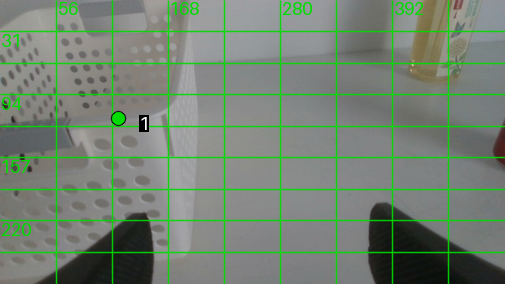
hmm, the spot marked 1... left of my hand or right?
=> Left.
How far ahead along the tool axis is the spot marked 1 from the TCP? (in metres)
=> 0.085 meters.
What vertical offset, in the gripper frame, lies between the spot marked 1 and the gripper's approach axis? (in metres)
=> 0.014 meters up.
